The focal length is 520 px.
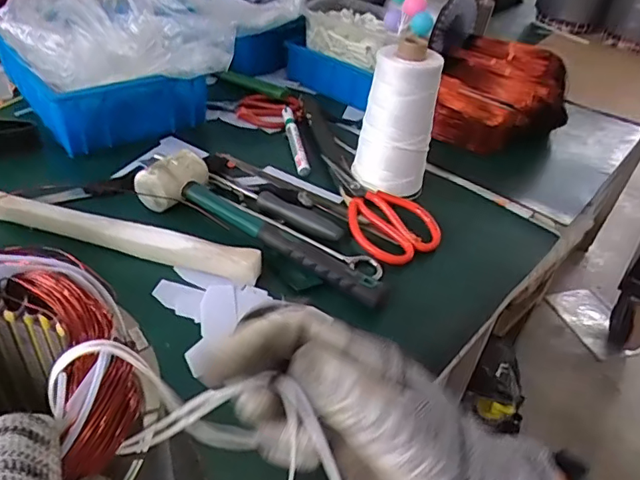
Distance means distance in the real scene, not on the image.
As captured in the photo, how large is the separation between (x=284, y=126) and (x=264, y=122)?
3.9cm

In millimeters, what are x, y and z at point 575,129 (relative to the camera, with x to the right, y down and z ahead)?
(392, -170, 801)

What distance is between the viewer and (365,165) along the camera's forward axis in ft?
1.949

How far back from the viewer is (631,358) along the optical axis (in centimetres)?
142.1

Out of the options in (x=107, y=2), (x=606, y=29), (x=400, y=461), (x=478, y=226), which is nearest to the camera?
(x=400, y=461)

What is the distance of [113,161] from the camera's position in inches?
25.57

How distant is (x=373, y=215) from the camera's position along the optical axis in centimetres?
56.2

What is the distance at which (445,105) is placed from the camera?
2.379 ft

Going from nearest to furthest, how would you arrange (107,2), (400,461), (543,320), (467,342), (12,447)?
(12,447), (400,461), (467,342), (107,2), (543,320)

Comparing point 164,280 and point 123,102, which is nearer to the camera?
point 164,280

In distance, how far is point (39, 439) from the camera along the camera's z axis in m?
0.162

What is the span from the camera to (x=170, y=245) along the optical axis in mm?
480

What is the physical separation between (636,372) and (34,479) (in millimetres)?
1575

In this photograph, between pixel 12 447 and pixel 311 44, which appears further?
pixel 311 44

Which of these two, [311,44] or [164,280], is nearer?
[164,280]

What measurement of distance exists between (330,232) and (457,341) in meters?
0.163

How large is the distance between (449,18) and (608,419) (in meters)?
1.045

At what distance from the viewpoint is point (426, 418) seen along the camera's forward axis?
0.209 metres

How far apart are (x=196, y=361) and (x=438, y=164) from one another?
0.421 metres

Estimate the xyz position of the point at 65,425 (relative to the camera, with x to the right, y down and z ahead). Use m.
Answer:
(-0.090, 0.066, 0.186)

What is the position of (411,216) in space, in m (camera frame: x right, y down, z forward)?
(0.099, -0.025, 0.571)

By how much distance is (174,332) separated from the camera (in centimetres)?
43.6

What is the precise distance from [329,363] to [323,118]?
56.9 centimetres
